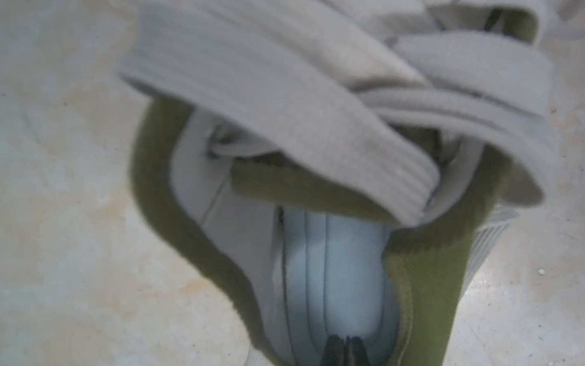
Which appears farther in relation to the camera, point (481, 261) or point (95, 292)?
point (95, 292)

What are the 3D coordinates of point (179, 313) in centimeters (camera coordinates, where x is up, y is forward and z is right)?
(-7.5, 17.8, -6.7)

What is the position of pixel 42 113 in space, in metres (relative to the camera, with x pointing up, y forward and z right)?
(0.032, 0.160, -0.122)

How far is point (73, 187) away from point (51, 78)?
52 mm

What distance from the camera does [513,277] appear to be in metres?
0.13

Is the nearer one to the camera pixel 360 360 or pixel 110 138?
pixel 360 360

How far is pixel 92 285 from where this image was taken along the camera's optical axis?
183 mm

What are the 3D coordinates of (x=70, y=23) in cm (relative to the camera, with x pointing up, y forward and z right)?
(6.8, 14.5, -9.9)

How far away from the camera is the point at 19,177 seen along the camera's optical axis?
172 mm

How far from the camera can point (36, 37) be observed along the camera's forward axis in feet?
0.49

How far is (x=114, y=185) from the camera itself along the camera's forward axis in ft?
0.53

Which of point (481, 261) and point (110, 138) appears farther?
point (110, 138)

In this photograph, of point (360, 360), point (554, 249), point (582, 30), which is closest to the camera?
point (360, 360)

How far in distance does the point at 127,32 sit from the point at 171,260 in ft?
0.36

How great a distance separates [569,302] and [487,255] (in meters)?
0.06

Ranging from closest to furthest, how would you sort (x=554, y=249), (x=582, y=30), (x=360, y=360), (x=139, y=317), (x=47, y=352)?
1. (x=360, y=360)
2. (x=582, y=30)
3. (x=554, y=249)
4. (x=139, y=317)
5. (x=47, y=352)

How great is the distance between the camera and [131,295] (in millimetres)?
180

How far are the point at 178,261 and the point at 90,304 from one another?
67 millimetres

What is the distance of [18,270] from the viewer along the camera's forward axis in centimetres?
18.9

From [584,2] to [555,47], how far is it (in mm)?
18

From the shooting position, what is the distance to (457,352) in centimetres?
14.9

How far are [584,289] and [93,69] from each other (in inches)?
10.96

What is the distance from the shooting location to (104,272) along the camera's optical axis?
0.18 m
